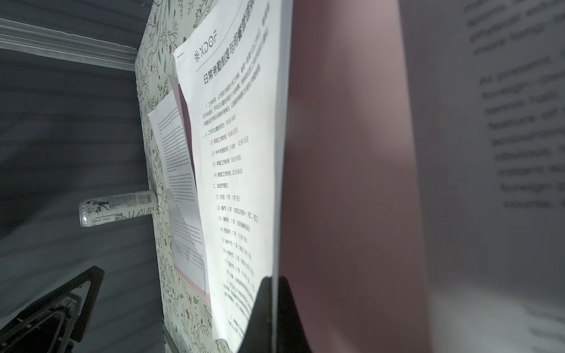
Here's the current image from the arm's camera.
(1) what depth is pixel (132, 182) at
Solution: 607 millimeters.
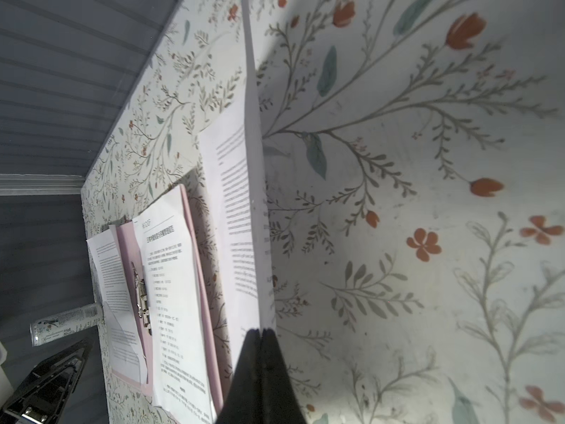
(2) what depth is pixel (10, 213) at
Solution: 620 millimeters.
